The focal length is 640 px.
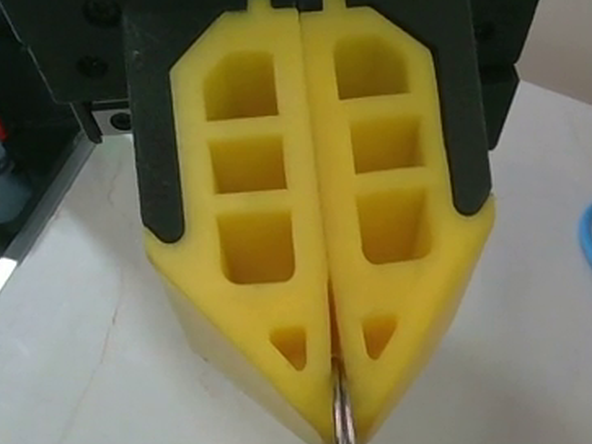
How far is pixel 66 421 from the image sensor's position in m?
0.27

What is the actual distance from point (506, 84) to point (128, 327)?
22.7 centimetres

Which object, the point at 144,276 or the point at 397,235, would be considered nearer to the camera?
the point at 397,235

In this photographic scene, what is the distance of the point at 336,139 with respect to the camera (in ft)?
0.30

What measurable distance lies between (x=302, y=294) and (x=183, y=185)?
0.075 ft

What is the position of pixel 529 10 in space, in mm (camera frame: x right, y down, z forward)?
(47, -42, 131)

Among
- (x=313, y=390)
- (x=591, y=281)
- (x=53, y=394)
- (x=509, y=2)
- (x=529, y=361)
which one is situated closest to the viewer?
(x=313, y=390)

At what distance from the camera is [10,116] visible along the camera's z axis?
0.36 meters

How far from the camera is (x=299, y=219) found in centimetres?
8.9

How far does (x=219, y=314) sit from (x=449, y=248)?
1.31 inches

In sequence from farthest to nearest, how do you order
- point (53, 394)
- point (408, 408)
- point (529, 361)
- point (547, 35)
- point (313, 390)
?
1. point (547, 35)
2. point (529, 361)
3. point (408, 408)
4. point (53, 394)
5. point (313, 390)

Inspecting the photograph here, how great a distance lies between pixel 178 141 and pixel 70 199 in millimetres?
290

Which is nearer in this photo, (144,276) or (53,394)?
(53,394)

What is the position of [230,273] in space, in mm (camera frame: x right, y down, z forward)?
(-10, 8, 96)

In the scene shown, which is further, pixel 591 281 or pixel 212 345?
pixel 591 281

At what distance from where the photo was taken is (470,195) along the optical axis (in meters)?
0.09

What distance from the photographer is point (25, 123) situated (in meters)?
0.37

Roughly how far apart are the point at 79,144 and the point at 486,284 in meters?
0.26

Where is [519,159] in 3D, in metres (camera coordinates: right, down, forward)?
(0.177, -0.049, 0.507)

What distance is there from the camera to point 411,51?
3.79 inches

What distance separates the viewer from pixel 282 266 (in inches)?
3.80

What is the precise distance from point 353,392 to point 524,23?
88mm

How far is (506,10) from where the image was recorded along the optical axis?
13.0 cm
